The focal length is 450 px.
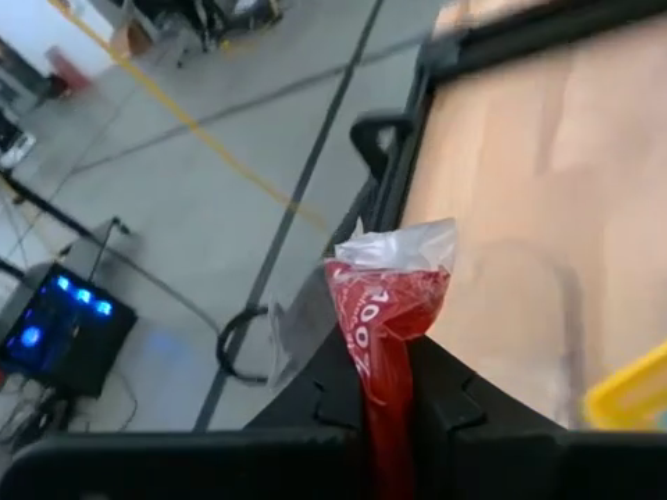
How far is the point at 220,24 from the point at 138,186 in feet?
5.563

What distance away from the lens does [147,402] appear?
5.832ft

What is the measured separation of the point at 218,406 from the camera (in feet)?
5.115

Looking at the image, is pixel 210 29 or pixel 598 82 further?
pixel 210 29

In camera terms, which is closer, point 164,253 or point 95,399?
point 95,399

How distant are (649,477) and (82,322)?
2.288 m

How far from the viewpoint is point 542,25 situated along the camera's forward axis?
1.390 feet

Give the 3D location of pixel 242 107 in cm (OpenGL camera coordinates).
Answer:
(-61.0, 95.3, -301.6)

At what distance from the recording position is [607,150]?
326 mm

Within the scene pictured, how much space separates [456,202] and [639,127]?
0.452ft

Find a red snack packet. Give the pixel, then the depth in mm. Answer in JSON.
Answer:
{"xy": [386, 320], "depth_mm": 75}

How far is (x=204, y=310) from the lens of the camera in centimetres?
192.8

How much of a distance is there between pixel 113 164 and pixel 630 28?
4.066 meters

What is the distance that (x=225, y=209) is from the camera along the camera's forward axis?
2.329 m

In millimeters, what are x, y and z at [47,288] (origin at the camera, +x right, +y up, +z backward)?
(-1227, -165, -1902)

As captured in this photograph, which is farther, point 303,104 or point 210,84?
point 210,84

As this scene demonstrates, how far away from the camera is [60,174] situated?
4.395m

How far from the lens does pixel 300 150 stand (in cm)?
227.1
